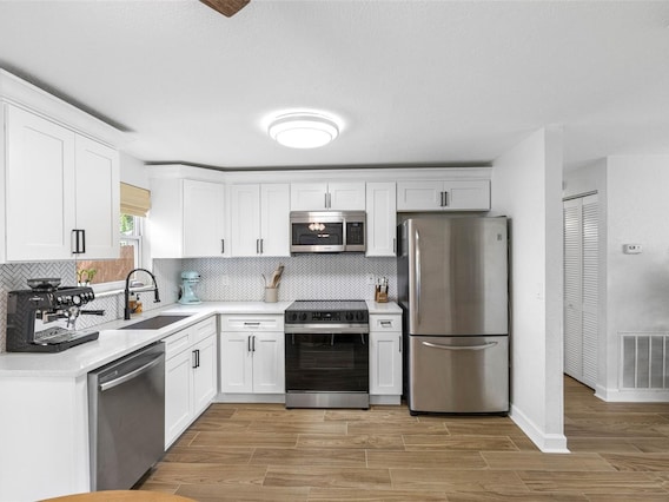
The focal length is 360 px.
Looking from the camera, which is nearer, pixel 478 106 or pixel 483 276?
pixel 478 106

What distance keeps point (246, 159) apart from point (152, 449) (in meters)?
2.53

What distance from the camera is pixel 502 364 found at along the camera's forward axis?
3256mm

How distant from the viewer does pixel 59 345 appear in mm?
2047

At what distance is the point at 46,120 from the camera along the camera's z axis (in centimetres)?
196

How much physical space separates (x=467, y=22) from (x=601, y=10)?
494 mm

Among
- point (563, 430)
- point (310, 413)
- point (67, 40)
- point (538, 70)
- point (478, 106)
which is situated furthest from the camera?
point (310, 413)

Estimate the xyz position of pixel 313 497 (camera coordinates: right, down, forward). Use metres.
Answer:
(-0.12, 1.49, 2.20)

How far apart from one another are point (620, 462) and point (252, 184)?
390 centimetres

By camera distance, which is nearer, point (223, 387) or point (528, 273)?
point (528, 273)

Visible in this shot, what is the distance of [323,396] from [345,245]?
4.90 ft

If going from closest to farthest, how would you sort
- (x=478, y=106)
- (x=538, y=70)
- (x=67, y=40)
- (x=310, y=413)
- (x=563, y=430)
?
(x=67, y=40) → (x=538, y=70) → (x=478, y=106) → (x=563, y=430) → (x=310, y=413)

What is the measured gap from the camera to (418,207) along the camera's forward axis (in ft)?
12.6

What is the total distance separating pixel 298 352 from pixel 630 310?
131 inches

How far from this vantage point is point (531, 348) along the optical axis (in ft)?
9.54

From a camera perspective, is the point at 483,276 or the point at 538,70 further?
the point at 483,276

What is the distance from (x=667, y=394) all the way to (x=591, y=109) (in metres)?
3.13

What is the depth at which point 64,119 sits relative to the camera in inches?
81.4

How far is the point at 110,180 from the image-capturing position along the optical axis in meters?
2.50

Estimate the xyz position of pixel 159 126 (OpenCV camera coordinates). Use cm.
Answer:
(-127, -90, 263)

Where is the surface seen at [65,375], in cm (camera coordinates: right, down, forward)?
(-127, 59, 171)

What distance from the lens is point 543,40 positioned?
158 cm

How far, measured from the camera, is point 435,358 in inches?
129
